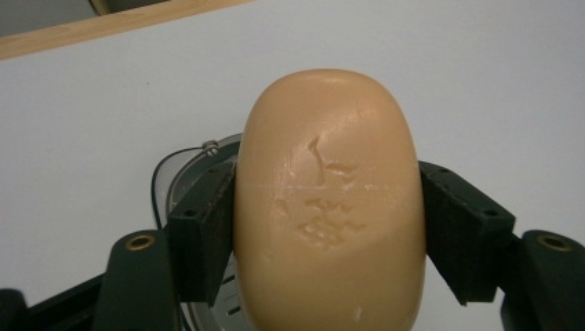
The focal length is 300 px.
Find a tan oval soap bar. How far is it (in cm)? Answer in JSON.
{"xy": [330, 217], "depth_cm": 7.0}
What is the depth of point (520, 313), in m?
0.060
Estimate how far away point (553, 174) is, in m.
0.242
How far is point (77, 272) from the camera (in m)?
0.194
